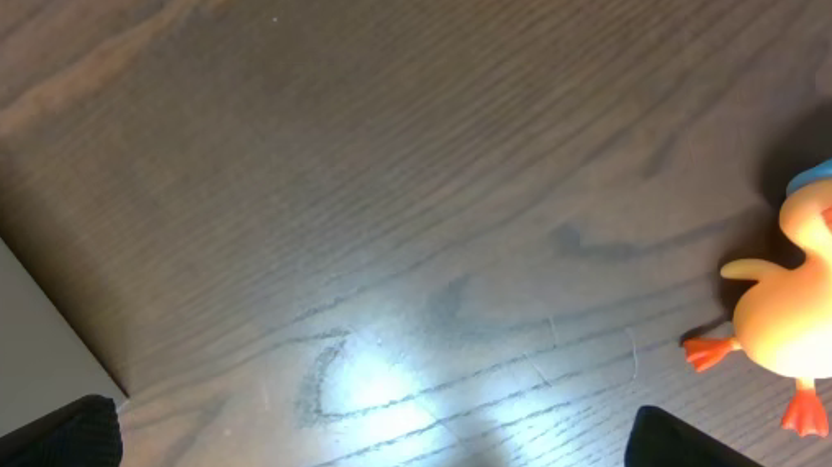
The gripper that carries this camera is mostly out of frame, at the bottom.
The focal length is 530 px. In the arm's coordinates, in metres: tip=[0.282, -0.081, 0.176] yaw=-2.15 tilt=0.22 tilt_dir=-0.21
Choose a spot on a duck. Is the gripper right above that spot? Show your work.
Duck: pixel (808, 323)
Where the gripper would land: (396, 236)
Offset right in the image ≈ 0.182 m
Offset up in the image ≈ -0.026 m
Image right, in the arm's axes = (cos(yaw), sin(yaw)) = (cos(-2.15), sin(-2.15)) = (-0.547, -0.837)
Image up, in the arm's axes = (-sin(yaw), cos(yaw)) = (0.837, -0.547)
Move = offset right × image right + offset up × image up = 0.182 × (-0.547, -0.837) + (-0.026) × (0.837, -0.547) = (-0.121, -0.138) m
Target = tip + move = (0.282, -0.081) + (-0.121, -0.138) = (0.161, -0.219) m
Distance to move = √((-0.121)² + (-0.138)²) = 0.184 m
Lined up (within 0.02 m)? 0.184 ≥ 0.02, so no
